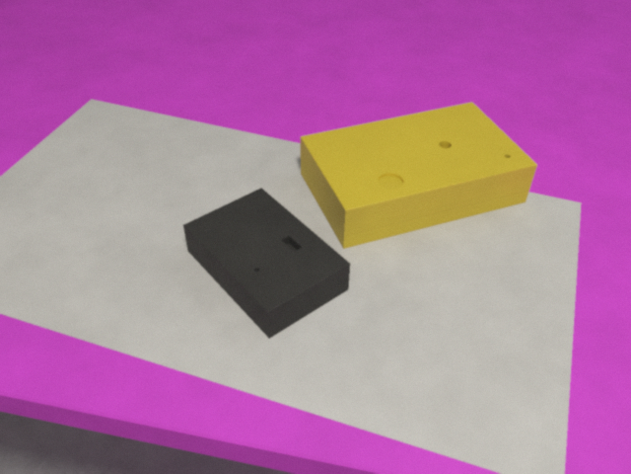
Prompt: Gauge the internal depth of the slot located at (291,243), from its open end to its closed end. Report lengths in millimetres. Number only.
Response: 9

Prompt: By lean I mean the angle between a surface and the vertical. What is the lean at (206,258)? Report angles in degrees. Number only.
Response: 1

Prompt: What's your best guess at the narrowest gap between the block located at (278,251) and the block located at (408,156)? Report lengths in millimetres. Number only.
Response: 29

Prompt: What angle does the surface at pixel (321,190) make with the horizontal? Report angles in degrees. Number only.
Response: 90

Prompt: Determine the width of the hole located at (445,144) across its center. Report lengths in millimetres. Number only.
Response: 12

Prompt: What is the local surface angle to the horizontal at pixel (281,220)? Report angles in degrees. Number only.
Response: 0

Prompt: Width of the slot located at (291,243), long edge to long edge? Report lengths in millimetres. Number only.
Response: 9

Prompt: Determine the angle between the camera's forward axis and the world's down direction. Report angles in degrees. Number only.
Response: 47

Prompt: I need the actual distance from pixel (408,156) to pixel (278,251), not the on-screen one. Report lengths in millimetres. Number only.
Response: 166

